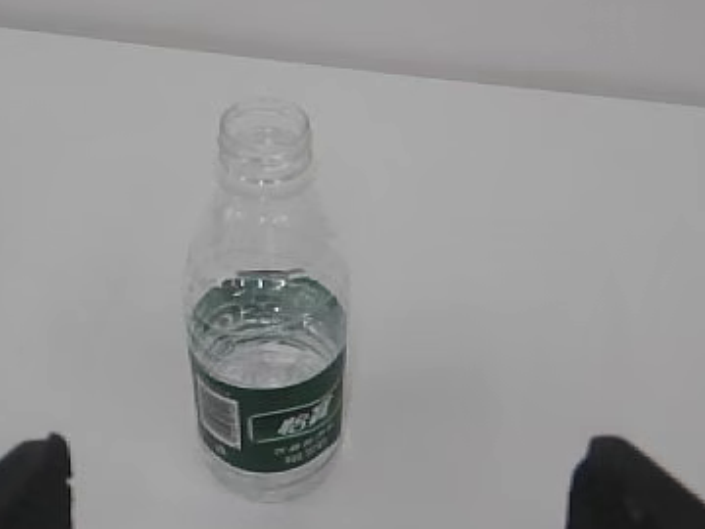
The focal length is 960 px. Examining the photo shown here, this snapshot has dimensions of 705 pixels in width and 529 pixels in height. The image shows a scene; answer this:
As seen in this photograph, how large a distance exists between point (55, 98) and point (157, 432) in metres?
0.262

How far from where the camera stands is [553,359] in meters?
0.457

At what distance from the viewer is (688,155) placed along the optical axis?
57.2cm

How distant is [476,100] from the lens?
23.78 inches

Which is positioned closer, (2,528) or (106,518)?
(2,528)

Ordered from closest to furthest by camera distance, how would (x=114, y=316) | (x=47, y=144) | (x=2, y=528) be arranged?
1. (x=2, y=528)
2. (x=114, y=316)
3. (x=47, y=144)

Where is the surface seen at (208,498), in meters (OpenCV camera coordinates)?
(-0.060, 0.097, 0.395)

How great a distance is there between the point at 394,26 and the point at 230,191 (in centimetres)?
34.7

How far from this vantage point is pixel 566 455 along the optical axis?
418 mm

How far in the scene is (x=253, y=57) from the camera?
0.627 metres

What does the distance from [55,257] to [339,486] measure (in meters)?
0.197

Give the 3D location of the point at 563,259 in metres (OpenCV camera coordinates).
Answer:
(0.110, -0.003, 0.506)

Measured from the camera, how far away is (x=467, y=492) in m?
0.403

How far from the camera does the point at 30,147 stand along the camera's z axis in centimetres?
55.3

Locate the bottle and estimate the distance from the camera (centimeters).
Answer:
[267,316], 32.8 centimeters

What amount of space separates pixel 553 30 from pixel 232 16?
20.8 centimetres

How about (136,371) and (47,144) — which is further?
(47,144)

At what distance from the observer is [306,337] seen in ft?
1.104
